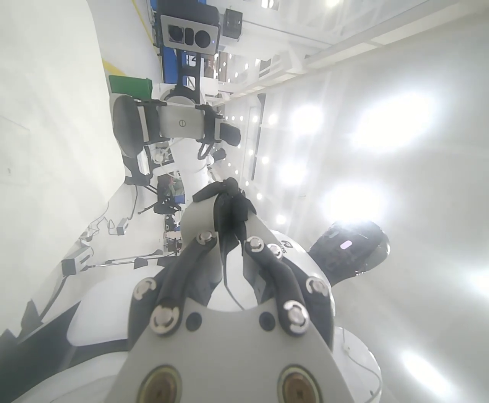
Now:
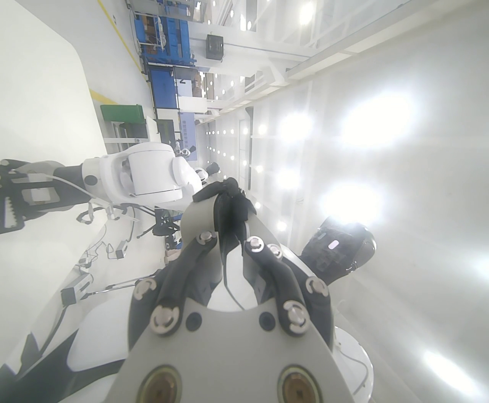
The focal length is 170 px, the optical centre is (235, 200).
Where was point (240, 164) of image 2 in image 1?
[246, 153]
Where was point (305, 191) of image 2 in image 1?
[310, 187]
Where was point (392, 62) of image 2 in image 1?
[421, 58]
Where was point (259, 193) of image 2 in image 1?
[262, 184]
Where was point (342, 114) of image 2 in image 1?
[358, 110]
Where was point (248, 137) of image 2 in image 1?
[257, 126]
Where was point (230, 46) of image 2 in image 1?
[249, 24]
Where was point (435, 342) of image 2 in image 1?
[418, 345]
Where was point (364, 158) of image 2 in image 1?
[375, 159]
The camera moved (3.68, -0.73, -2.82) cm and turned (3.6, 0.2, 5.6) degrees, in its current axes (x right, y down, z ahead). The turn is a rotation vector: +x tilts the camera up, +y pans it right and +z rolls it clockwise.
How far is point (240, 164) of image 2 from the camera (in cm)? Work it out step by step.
Same point in image 1: (246, 153)
Lens distortion: small
Without the rotation = (246, 153) rotated by (-3.6, -0.2, -5.6) degrees = (241, 164)
Disparity in x = 241 - 240 = 1 px, too small to triangulate
Estimated depth ≈ 662.7 cm
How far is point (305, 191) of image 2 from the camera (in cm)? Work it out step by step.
Same point in image 1: (310, 187)
Lens distortion: small
Without the rotation = (310, 187) rotated by (-3.6, -0.2, -5.6) degrees = (308, 191)
Disparity in x = 308 - 305 = 3 px, too small to triangulate
Estimated depth ≈ 367.7 cm
